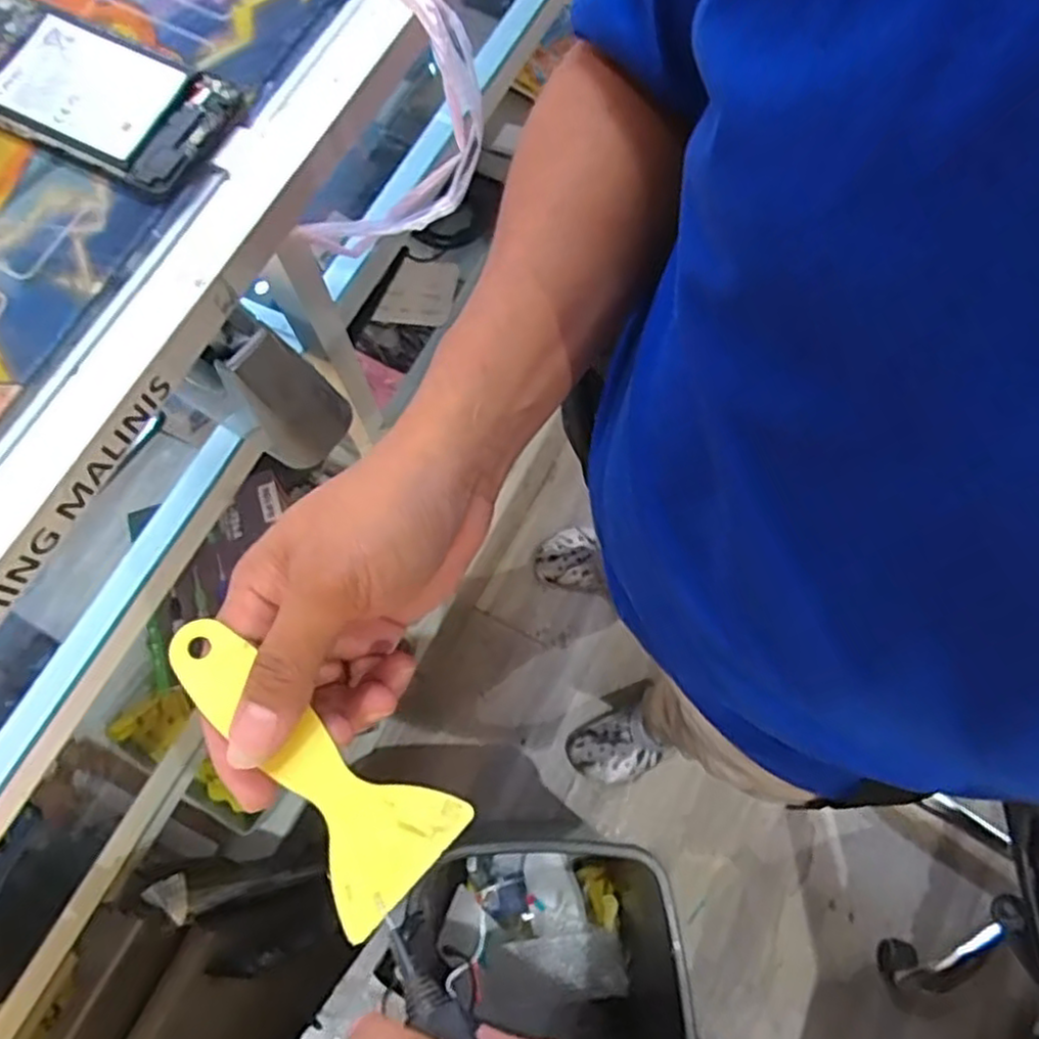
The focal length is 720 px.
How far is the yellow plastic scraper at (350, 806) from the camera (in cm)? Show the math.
Opposite edges: (169, 642), (429, 870)
Physical span ≈ 12.5 cm
Apparent span = √((429 − 169)² + (870 − 642)²) = 346 px
Depth = focal length × physical span / apparent span = 720 × 12.5 / 346 = 26.0 cm
